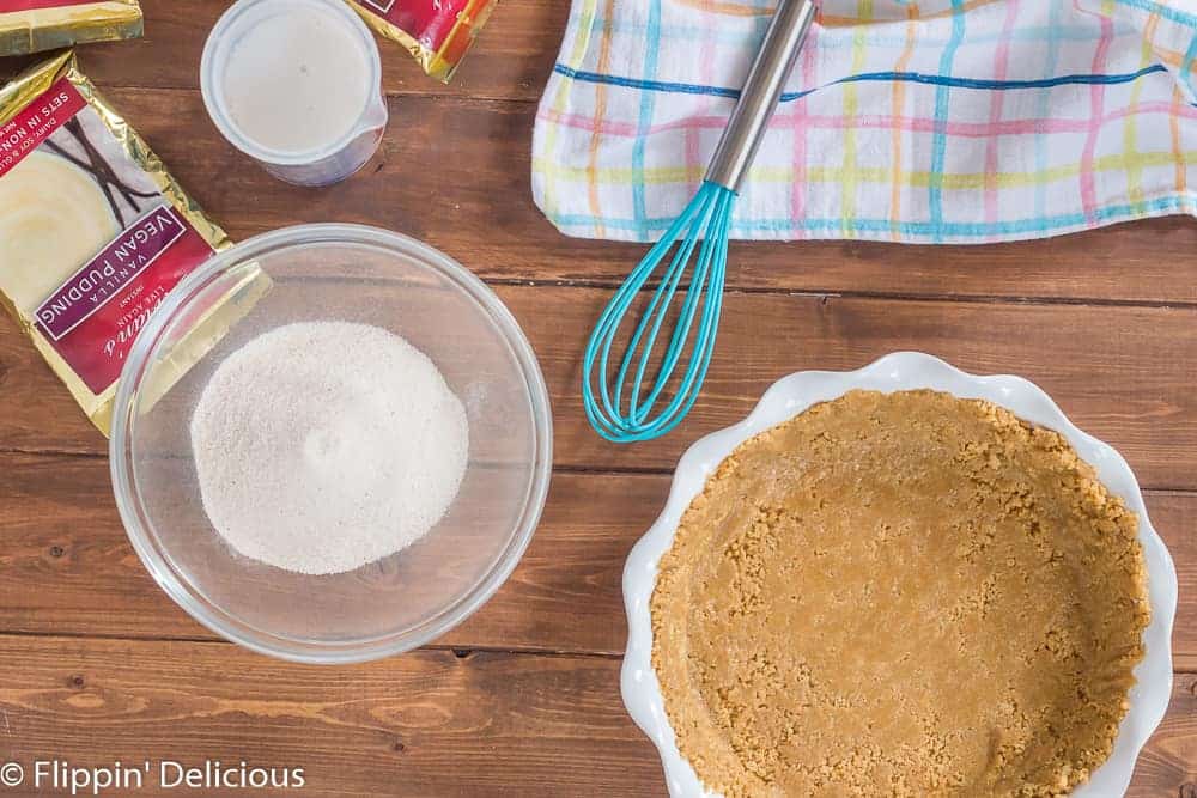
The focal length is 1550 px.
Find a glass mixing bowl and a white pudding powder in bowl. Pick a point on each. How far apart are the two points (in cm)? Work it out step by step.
Glass mixing bowl: pixel (351, 297), depth: about 76.7 cm
White pudding powder in bowl: pixel (327, 446), depth: about 71.9 cm
Offset across the image: about 7.3 cm
Depth offset = 76.7 - 71.9 = 4.8 cm
Distance = sqrt(offset across the image^2 + depth offset^2) = sqrt(7.3^2 + 4.8^2) = 8.7 cm
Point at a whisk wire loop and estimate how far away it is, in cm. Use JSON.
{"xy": [649, 328], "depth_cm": 78.6}
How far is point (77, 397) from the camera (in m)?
0.763
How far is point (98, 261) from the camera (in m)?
0.757
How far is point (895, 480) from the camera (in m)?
0.780
